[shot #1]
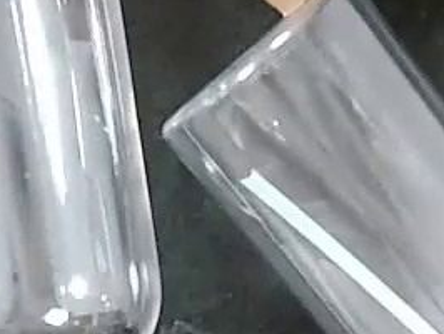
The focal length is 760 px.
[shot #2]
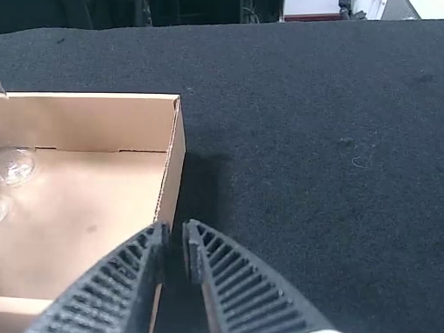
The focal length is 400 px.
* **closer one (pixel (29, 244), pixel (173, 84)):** Pixel (29, 244).
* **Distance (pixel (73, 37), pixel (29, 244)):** 24.3 cm.
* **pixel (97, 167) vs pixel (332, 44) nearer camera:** Pixel (97, 167).
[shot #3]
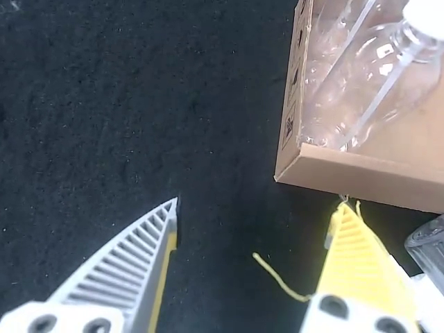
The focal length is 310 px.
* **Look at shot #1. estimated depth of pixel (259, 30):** 15.9 cm.
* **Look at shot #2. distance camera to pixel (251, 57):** 35.6 cm.
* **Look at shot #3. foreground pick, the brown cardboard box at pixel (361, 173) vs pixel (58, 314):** Pixel (58, 314).
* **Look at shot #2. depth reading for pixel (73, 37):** 38.8 cm.
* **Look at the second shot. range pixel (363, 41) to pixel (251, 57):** 10.2 cm.
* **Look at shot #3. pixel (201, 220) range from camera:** 19.1 cm.
